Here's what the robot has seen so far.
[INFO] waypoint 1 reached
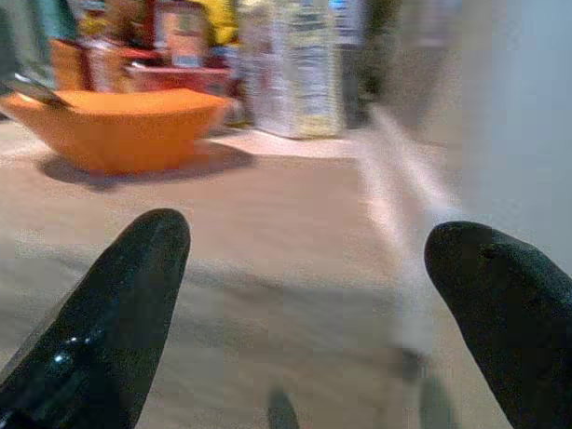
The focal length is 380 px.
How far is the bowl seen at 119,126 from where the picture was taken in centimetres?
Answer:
24.6cm
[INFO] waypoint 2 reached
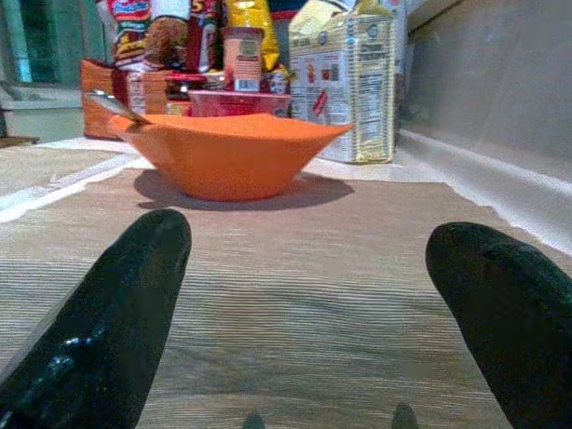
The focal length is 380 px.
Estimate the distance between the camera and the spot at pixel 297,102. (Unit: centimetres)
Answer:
53.5cm
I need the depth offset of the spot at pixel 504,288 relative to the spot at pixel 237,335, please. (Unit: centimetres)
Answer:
-10.6cm
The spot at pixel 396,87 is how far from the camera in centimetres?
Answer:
51.8cm
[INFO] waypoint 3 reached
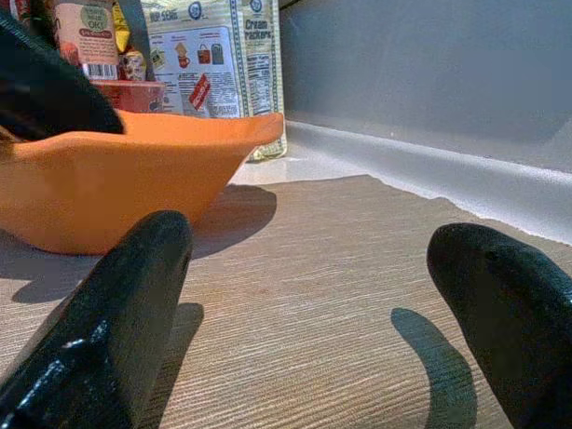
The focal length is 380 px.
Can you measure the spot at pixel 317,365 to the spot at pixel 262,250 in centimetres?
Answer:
8.4cm
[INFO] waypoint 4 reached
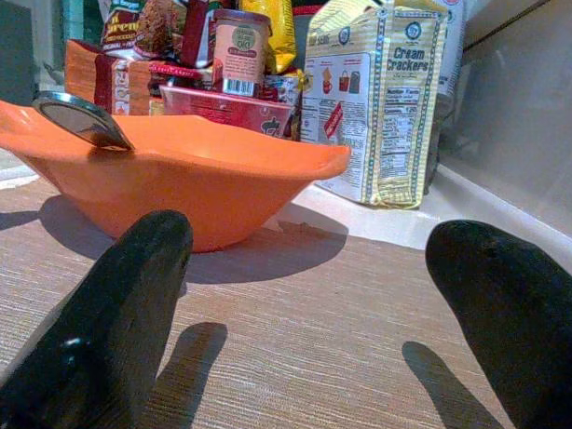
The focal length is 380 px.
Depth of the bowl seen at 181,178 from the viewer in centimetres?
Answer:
13.9cm
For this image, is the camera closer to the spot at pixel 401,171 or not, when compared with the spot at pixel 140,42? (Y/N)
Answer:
Y
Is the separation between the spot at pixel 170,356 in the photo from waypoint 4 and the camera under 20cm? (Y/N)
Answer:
Y
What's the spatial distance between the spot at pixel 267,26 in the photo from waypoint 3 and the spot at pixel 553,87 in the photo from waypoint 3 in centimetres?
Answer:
27.7cm
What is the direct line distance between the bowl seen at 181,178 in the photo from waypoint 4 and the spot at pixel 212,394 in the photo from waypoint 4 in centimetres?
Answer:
7.4cm
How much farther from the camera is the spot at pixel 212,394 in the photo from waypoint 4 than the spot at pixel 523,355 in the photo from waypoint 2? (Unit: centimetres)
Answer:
3.9cm
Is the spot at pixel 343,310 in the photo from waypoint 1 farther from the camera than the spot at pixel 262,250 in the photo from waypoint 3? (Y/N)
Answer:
N
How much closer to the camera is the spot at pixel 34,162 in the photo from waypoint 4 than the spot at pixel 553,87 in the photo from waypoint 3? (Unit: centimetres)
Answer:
7.2cm
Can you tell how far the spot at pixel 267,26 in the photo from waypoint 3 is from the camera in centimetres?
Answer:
39.1cm
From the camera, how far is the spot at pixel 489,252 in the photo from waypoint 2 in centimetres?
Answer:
7.7cm
